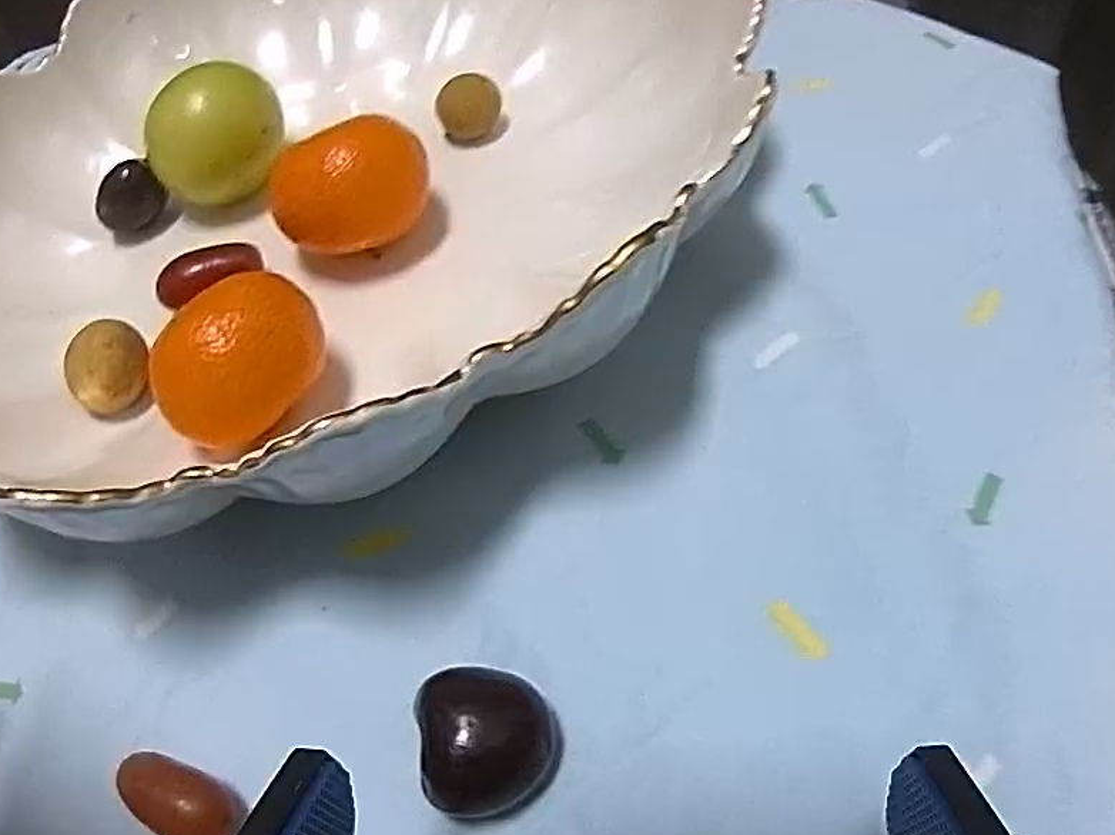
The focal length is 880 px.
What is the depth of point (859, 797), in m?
0.167
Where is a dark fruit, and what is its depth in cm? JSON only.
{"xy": [206, 260], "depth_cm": 23.0}
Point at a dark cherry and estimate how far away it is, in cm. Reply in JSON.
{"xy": [491, 735], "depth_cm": 16.1}
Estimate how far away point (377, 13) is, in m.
0.290
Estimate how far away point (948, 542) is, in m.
0.194
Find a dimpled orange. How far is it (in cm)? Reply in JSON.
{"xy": [237, 356], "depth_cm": 18.7}
